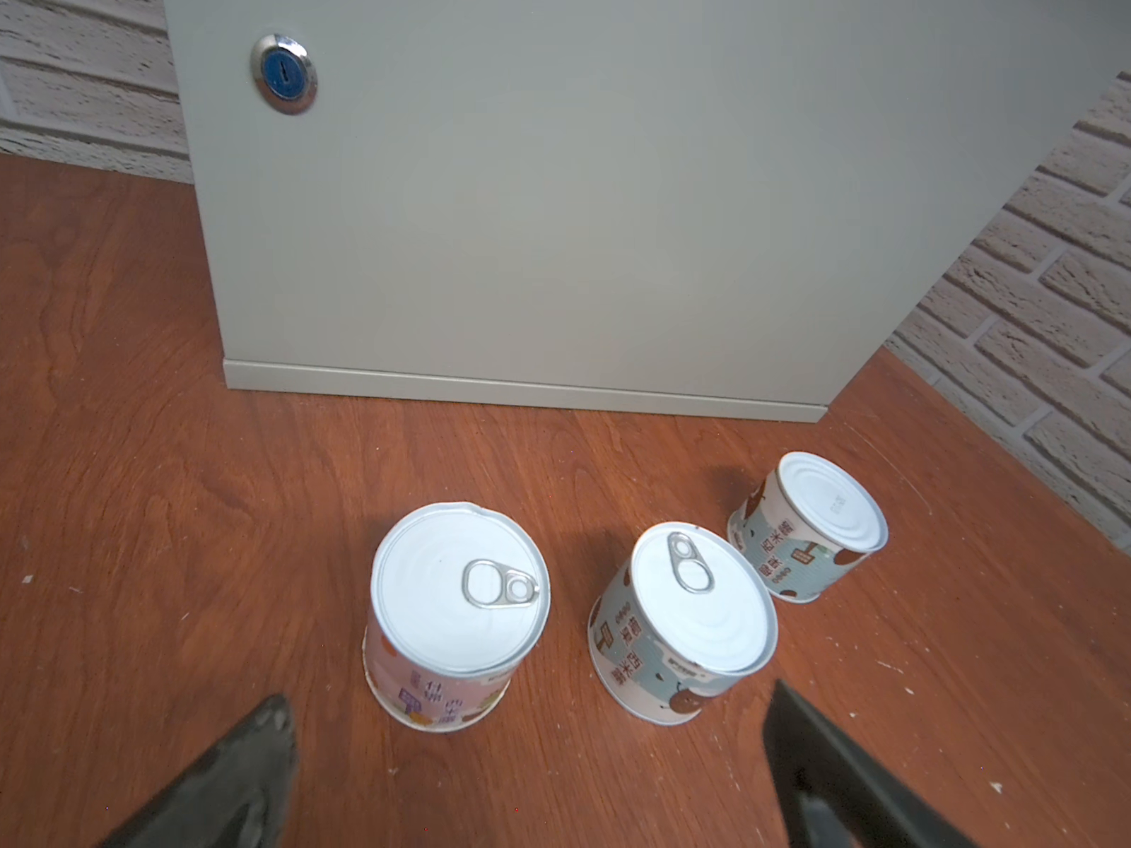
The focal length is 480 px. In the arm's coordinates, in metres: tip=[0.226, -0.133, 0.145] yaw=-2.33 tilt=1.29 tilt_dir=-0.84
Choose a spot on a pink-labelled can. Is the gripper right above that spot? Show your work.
Pink-labelled can: pixel (456, 617)
Going straight down, the gripper lands: below the image
Gap right in the image ≈ -0.006 m
Gap up in the image ≈ 0.060 m
Image right, in the arm's axes = (cos(yaw), sin(yaw)) = (cos(-2.33), sin(-2.33)) = (-0.688, -0.725)
Image up, in the arm's axes = (-sin(yaw), cos(yaw)) = (0.725, -0.688)
Move = gap right × image right + gap up × image up = -0.006 × (-0.688, -0.725) + 0.060 × (0.725, -0.688) = (0.048, -0.037) m
Target = tip + move = (0.226, -0.133) + (0.048, -0.037) = (0.274, -0.170) m
Length of the move = √(0.048² + (-0.037)²) = 0.061 m
Lined up (within 0.02 m)? 0.061 ≥ 0.02, so no
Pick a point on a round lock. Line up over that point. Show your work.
Round lock: pixel (283, 71)
Going straight down, the gripper lands: below the image
Gap right in the image ≈ -0.119 m
Gap up in the image ≈ 0.222 m
Image right, in the arm's axes = (cos(yaw), sin(yaw)) = (cos(-2.33), sin(-2.33)) = (-0.688, -0.725)
Image up, in the arm's axes = (-sin(yaw), cos(yaw)) = (0.725, -0.688)
Move = gap right × image right + gap up × image up = -0.119 × (-0.688, -0.725) + 0.222 × (0.725, -0.688) = (0.243, -0.066) m
Target = tip + move = (0.226, -0.133) + (0.243, -0.066) = (0.469, -0.199) m
Length of the move = √(0.243² + (-0.066)²) = 0.252 m
Already lined up (within 0.02 m)? 0.252 ≥ 0.02, so no
